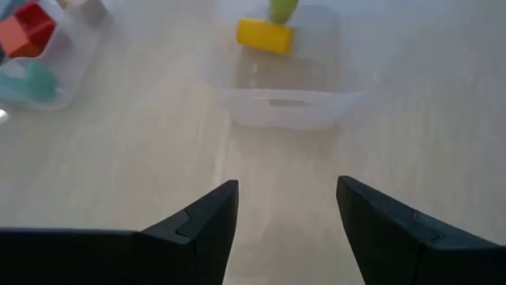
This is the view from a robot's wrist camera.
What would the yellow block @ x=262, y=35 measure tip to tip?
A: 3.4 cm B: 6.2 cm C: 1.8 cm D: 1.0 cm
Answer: B
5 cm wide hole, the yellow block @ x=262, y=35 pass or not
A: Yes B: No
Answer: A
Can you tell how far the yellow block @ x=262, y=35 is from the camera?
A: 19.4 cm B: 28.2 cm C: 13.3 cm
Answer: B
